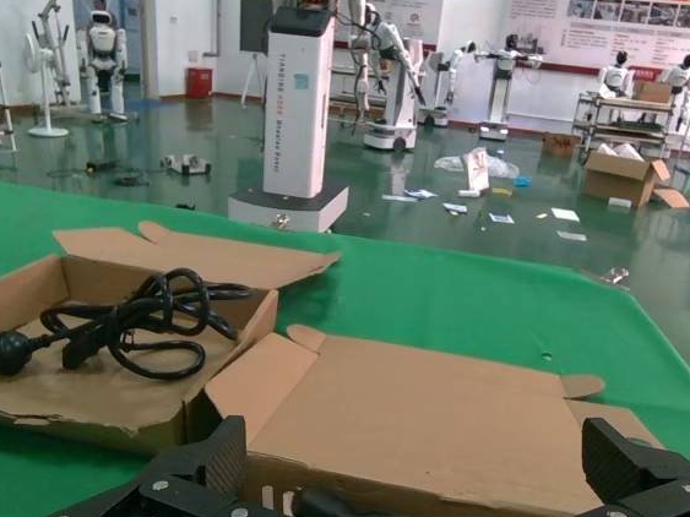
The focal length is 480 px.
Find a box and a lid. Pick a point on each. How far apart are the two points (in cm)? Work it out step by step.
Box: pixel (98, 403), depth ≈ 38.2 cm
Lid: pixel (221, 260), depth ≈ 63.1 cm
Offset in the image plane ≈ 10.1 cm
Depth offset = 63.1 − 38.2 = 24.9 cm
Straight-line distance = √(offset in the image plane² + depth offset²) = √(10.1² + 24.9²) = 26.9 cm
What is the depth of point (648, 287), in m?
2.71
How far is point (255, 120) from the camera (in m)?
6.44
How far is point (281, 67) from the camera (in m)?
2.46
